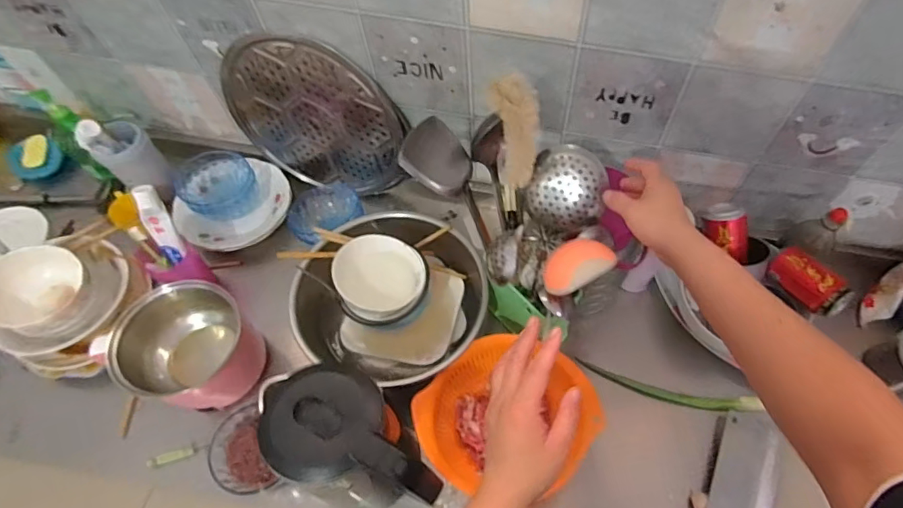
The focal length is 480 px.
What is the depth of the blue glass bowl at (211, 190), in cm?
87.7
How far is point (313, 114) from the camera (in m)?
0.810
